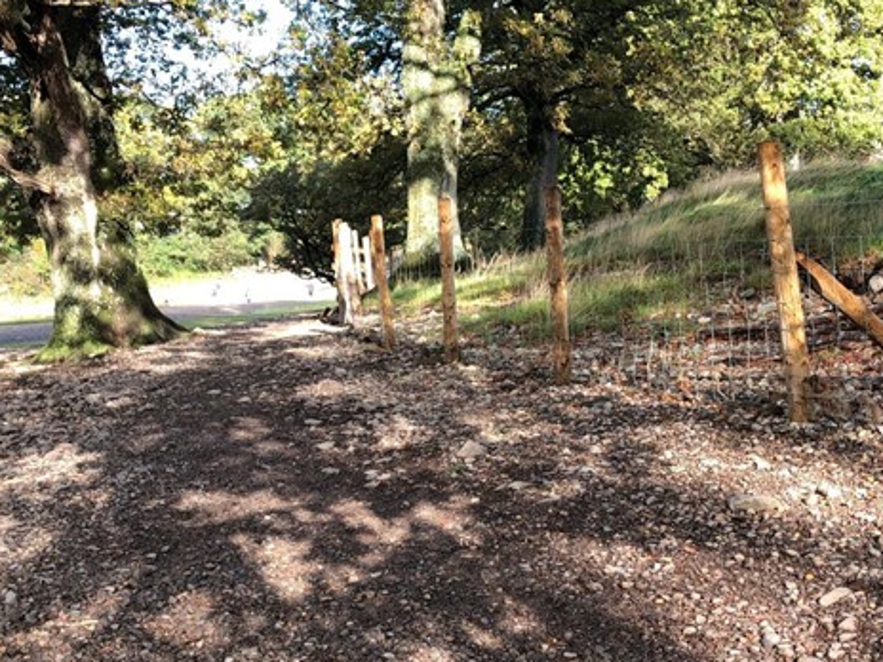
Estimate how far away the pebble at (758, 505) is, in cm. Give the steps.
Edges: (727, 503), (782, 507)
Real span ≈ 29.3 cm
Span in the image = √((782 − 727)² + (507 − 503)²) = 55 px
Focal length ≈ 950 px
Depth = focal length × real span / span in the image = 950 × 29.3 / 55 = 506.1 cm
